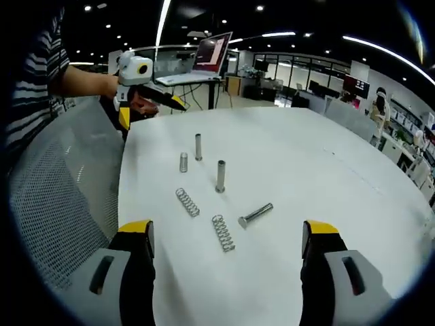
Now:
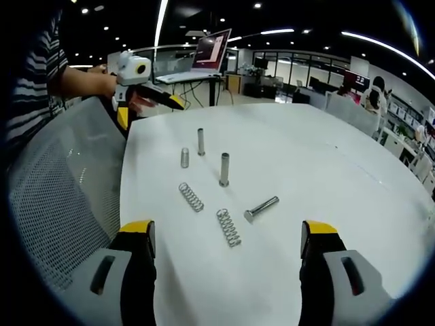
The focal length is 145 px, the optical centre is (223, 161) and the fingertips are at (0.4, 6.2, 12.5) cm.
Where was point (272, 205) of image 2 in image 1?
[266, 211]
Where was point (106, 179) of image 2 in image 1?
[105, 180]
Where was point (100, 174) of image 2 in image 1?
[99, 175]
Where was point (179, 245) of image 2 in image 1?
[176, 249]
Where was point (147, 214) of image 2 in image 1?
[145, 216]
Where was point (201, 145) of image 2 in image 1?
[198, 151]
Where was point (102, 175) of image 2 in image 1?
[101, 175]
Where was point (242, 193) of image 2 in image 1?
[238, 199]
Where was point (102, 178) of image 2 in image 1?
[101, 179]
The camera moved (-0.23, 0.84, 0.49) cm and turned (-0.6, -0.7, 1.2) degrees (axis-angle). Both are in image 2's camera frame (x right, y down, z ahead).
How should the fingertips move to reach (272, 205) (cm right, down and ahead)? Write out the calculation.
Same point in image 1: (266, 211)
Lens distortion: small
Corrected for the turn = (266, 211) rotated by (0.6, 0.7, -1.2) degrees = (269, 209)
Parallax in y = 209 - 205 = 4 px, too small to triangulate
Depth: about 20.4 cm
Right of the camera: about 7.5 cm
Down from the camera: about 6.7 cm
From the fingertips = (right, down, depth) - fingertips = (7.5, 6.7, 20.4) - (0.4, 6.2, 12.5) = (7.1, 0.5, 7.9) cm
Would the fingertips close on that exact spot? no
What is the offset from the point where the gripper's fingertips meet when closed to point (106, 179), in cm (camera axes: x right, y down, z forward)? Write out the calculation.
Same point in image 1: (105, 180)
Lens distortion: too large to triangulate
Depth: about 22.1 cm
Right of the camera: about -23.8 cm
Down from the camera: about 3.7 cm
From the fingertips = (right, down, depth) - fingertips = (-23.8, 3.7, 22.1) - (0.4, 6.2, 12.5) = (-24.2, -2.5, 9.6) cm
Would the fingertips close on that exact spot? no
